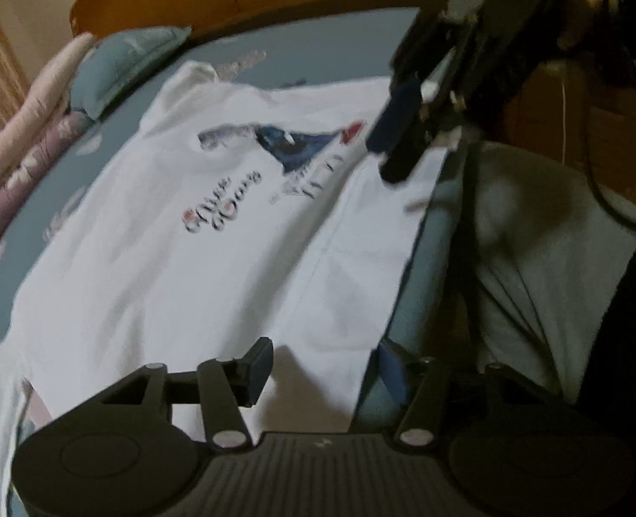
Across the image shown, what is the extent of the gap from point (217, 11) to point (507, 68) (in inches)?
37.28

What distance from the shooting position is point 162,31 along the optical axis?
27.82 inches

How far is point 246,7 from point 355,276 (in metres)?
0.867

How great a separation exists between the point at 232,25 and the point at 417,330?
920 mm

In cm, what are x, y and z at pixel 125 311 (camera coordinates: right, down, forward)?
(-14.1, 3.8, 20.0)

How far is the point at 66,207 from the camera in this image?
14.90 inches

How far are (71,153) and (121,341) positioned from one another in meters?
0.710

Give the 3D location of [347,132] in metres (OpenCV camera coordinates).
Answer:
(0.024, -0.103, 0.247)

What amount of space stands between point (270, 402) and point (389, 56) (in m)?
0.396

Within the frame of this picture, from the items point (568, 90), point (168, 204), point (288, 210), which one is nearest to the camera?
point (288, 210)

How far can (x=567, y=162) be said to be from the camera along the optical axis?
0.414m

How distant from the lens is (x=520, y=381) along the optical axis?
2.73 inches

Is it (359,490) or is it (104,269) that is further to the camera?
(104,269)

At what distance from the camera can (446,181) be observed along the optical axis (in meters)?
0.188

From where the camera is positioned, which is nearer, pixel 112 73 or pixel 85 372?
pixel 85 372

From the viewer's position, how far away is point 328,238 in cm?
18.8

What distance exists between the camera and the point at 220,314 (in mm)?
177

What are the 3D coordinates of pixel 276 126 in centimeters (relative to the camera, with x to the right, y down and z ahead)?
(-4.1, -13.0, 29.1)

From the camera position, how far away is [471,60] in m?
0.097

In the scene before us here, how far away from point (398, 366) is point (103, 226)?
32.2cm

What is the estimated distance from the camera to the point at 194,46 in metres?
0.793

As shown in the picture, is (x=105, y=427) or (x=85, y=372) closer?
(x=105, y=427)

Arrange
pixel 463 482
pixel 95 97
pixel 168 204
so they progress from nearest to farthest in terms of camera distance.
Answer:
pixel 463 482 → pixel 168 204 → pixel 95 97
